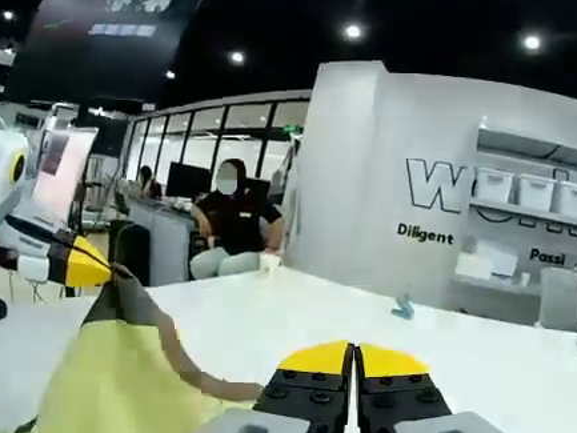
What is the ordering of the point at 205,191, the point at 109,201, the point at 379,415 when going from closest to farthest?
the point at 379,415
the point at 205,191
the point at 109,201

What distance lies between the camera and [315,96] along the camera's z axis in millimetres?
2729

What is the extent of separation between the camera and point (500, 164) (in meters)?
1.964

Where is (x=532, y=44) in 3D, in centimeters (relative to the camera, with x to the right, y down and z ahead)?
(179.2, -137.9, 125.2)

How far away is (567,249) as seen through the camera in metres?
1.556

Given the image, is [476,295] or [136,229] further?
[136,229]

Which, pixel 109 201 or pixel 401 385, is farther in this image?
pixel 109 201

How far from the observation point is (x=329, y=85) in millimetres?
2659

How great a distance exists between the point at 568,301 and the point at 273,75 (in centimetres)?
430.7

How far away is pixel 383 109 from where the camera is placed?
259.9 centimetres

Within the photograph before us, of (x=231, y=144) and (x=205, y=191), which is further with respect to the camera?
(x=231, y=144)

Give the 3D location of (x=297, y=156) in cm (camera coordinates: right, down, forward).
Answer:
(8.3, -58.4, 272.5)

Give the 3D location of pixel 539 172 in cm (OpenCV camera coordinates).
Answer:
(219.2, -40.5, 175.5)

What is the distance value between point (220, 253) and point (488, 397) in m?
1.868

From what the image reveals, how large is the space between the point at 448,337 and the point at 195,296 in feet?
2.159

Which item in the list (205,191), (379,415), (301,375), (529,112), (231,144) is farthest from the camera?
(231,144)

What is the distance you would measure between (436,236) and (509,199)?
80.6cm

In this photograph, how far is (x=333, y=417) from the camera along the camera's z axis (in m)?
0.059

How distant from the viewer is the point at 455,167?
2.214 meters

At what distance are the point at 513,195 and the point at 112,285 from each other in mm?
2253

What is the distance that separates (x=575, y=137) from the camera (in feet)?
5.015

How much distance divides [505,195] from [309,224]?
1721mm

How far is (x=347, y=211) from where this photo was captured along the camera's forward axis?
8.160ft
